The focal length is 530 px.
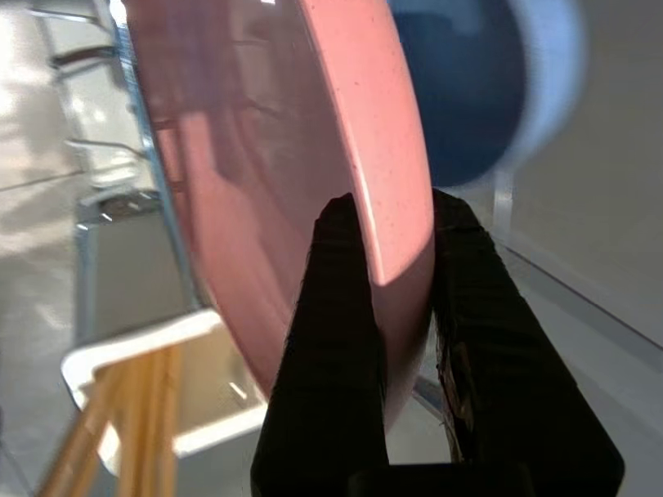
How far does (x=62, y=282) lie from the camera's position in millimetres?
773

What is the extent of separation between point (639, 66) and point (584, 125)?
5.2 cm

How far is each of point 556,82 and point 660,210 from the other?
152mm

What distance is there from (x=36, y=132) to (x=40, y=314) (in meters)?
0.269

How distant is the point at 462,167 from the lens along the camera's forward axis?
9.05 inches

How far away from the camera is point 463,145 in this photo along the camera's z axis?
8.93 inches

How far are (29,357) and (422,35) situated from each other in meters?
0.793

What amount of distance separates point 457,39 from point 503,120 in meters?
0.041

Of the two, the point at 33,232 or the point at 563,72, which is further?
the point at 33,232

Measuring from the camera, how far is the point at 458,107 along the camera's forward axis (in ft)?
0.747

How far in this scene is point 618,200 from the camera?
0.322 m

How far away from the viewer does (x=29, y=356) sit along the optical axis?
0.799 metres

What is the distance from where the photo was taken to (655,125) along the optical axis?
0.934 ft

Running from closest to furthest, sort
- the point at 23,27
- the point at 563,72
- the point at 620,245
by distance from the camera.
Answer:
the point at 563,72 < the point at 620,245 < the point at 23,27

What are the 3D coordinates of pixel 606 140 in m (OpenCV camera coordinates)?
(0.168, -0.067, 0.318)

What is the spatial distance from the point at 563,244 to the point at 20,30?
62.9 cm

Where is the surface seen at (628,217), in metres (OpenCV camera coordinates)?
(0.182, -0.019, 0.319)

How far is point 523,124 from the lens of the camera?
0.200 metres

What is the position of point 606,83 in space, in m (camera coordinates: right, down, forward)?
(0.162, -0.098, 0.306)

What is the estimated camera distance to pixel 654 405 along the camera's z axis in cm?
33.8

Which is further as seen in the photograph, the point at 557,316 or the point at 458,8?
the point at 557,316

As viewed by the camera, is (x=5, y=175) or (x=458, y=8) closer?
(x=458, y=8)

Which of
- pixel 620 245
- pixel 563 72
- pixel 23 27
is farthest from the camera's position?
pixel 23 27
